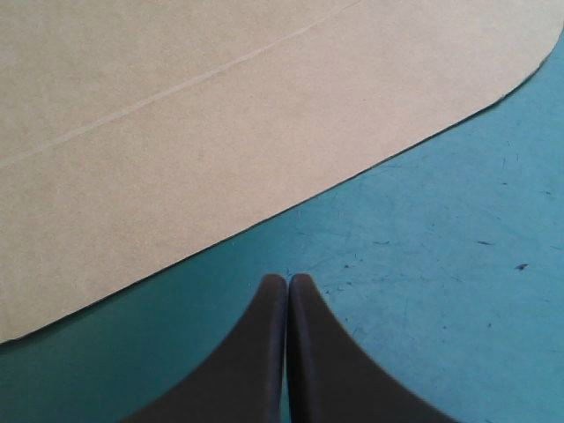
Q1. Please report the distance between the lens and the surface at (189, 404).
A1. 6.3 cm

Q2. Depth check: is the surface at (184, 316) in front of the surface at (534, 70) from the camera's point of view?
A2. yes

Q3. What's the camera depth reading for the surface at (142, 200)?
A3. 22.9 cm

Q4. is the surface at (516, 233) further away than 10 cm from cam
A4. yes

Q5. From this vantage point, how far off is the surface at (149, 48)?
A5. 27.0 cm

